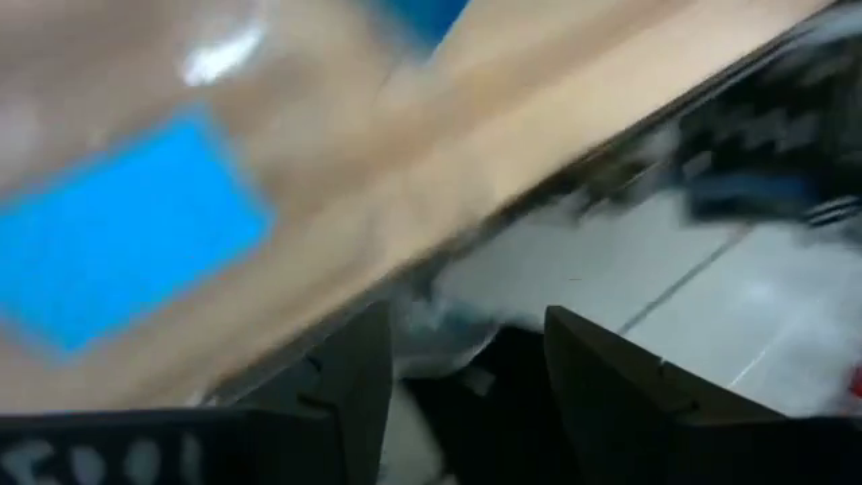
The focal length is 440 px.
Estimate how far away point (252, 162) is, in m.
0.211
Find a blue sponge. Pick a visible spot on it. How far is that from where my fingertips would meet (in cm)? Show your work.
Where the fingertips would meet: pixel (475, 323), depth ≈ 11.0 cm
Blue sponge: pixel (121, 249), depth ≈ 19.4 cm
Forward = object depth - fingertip depth = 19.4 - 11.0 = 8.4 cm
Right of the fingertips ≈ -15.0 cm
Down from the fingertips ≈ -1.8 cm
Total distance = √(forward² + right² + down²) = √(8.4² + (-15.0)² + (-1.8)²) = 17.3 cm
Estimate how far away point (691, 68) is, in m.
0.346
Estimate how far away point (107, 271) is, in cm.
19.4
